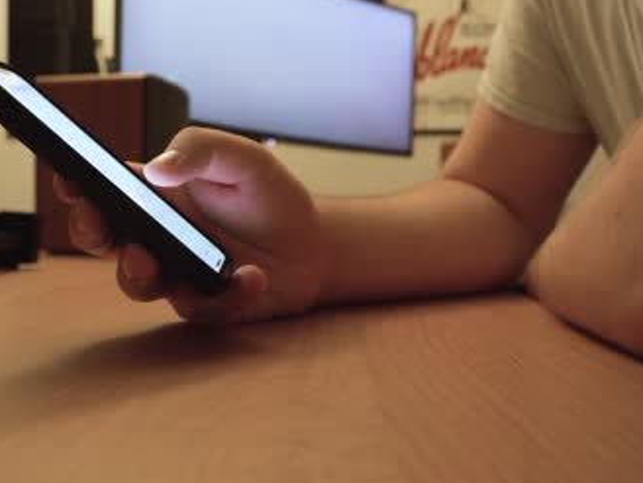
measured distance the phone screen @ 106,163 to the speaker @ 112,126 = 46 cm
nearer the camera, the black smartphone @ 93,169 or the speaker = the black smartphone
farther from lens, the phone screen @ 106,163 or the point at 338,44 = the point at 338,44
farther target (the point at 377,103, the point at 169,22) = the point at 377,103
the point at 267,14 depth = 97 cm
the point at 169,22 ↔ the black smartphone @ 93,169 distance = 54 cm
Euclidean distance the point at 377,103 to the point at 338,44 = 10 cm
